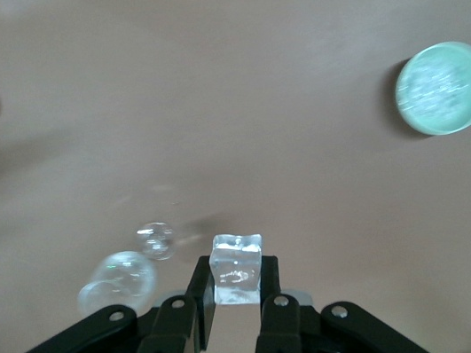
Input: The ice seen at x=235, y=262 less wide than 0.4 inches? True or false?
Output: False.
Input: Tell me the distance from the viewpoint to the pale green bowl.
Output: Approximately 21.1 inches.
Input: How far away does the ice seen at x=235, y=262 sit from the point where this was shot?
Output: Roughly 5.8 inches from the viewpoint.
